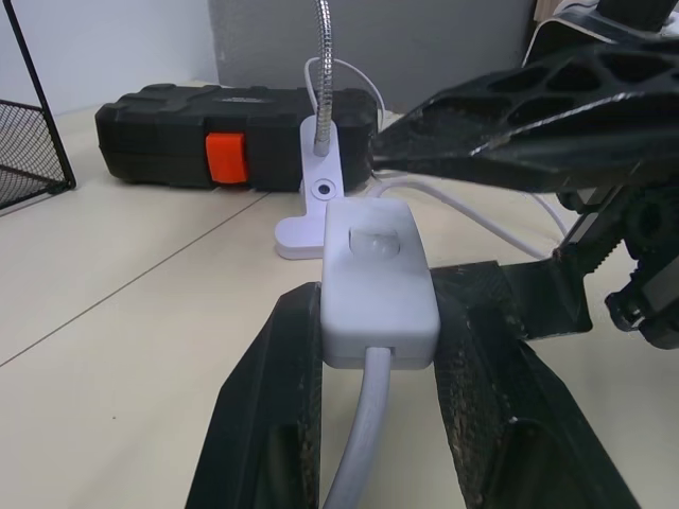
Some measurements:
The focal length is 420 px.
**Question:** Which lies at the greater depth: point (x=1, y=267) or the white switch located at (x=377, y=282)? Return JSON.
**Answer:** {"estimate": "point (x=1, y=267)"}

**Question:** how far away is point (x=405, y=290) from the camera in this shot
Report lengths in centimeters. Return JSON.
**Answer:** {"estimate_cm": 8.4}

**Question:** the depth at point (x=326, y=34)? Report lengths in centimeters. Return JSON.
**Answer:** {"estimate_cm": 25.1}

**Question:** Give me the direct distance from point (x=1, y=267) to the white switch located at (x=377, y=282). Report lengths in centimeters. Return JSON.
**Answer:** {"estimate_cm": 29.1}

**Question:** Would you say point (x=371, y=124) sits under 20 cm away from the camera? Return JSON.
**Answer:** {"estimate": false}

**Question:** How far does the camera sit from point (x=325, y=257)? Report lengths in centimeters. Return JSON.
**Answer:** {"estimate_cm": 9.5}

